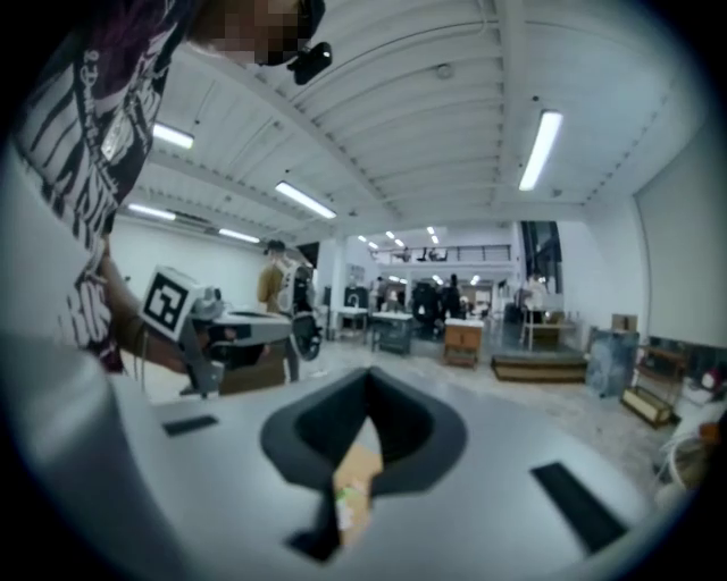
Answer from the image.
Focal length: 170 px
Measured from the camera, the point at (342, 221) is 162.7 inches away.
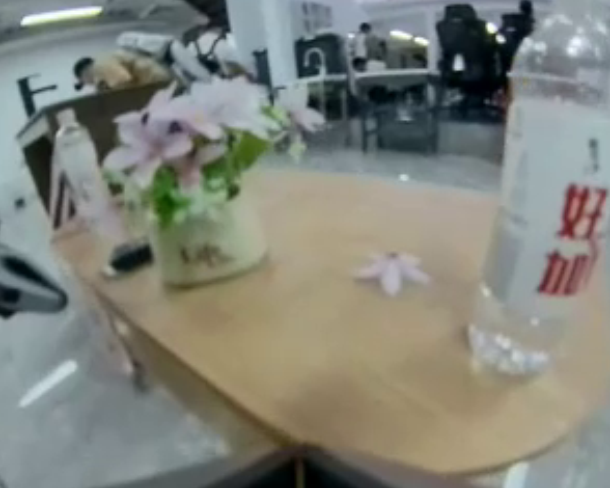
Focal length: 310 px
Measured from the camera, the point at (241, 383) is 7.9 inches away.
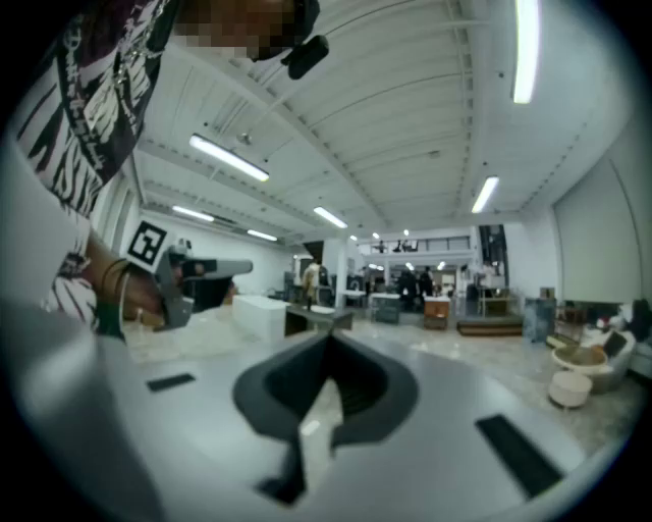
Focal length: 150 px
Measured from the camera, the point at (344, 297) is 195.2 inches away.
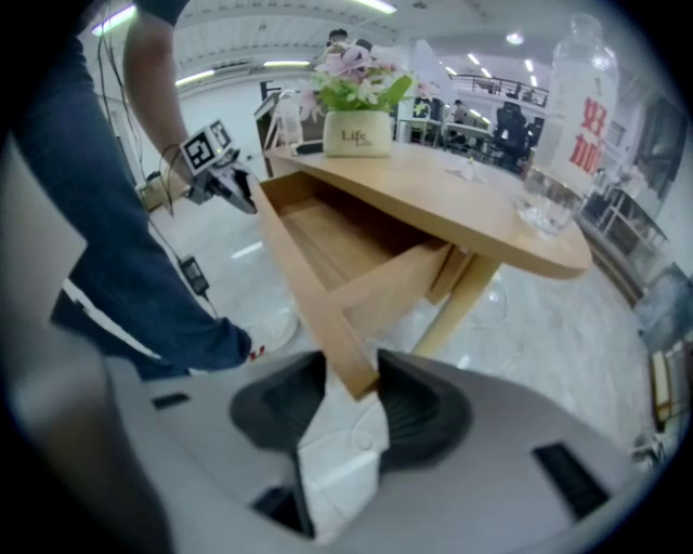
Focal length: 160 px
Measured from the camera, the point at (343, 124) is 8.6 inches away.
